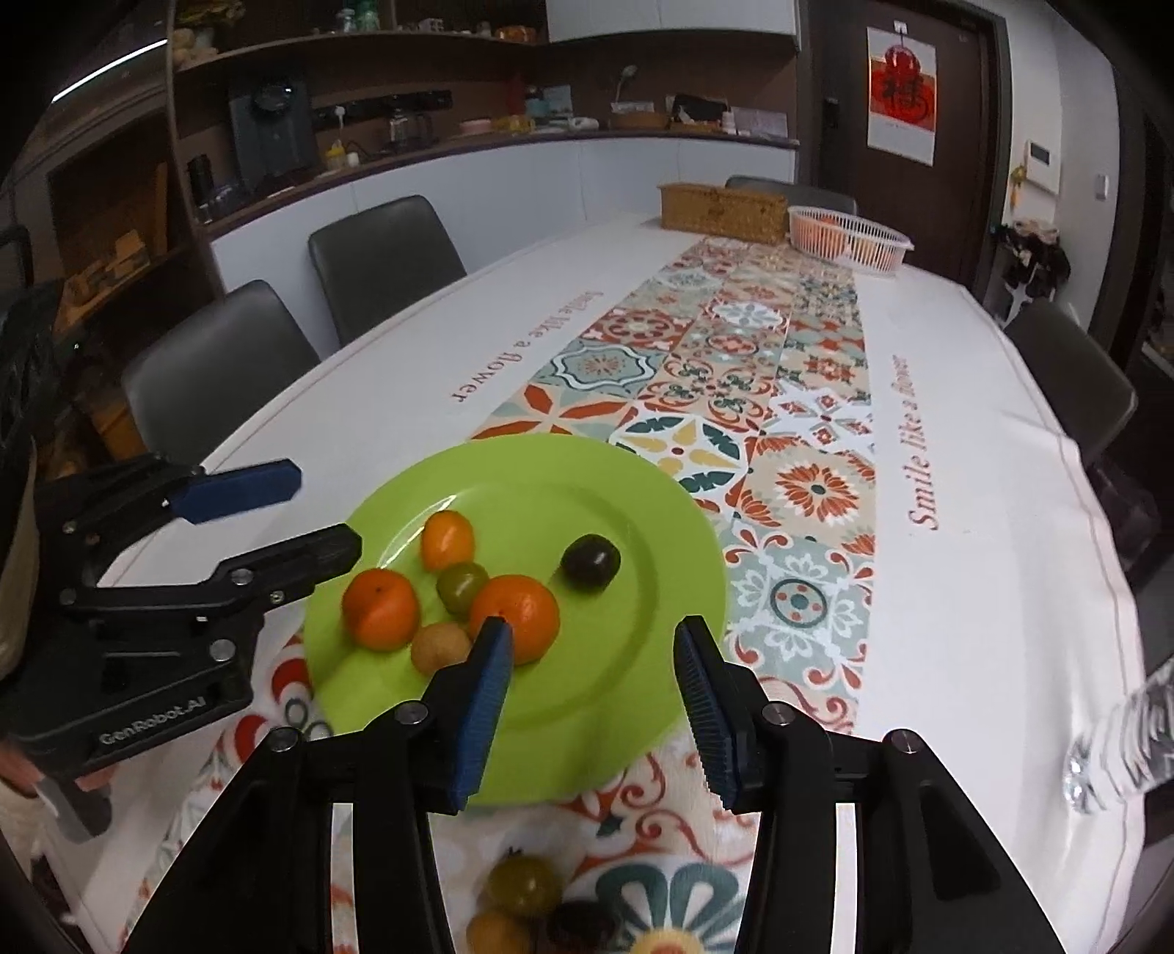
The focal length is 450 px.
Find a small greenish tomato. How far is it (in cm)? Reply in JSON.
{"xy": [461, 585], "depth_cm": 20.2}
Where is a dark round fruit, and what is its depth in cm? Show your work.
Location: (591, 562)
Opposite edges: (565, 549), (612, 580)
Size in the image = √((612 - 565)² + (580 - 549)²) = 56 px
Physical size ≈ 2.6 cm
Depth = focal length · physical size / size in the image = 450 · 2.6 / 56 = 20.9 cm
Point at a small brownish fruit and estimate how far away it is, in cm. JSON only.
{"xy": [439, 648], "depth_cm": 17.8}
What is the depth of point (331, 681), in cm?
17.5
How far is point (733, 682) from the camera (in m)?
0.084
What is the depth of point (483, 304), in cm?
52.9
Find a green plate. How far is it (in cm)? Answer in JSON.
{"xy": [661, 514], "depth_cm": 23.7}
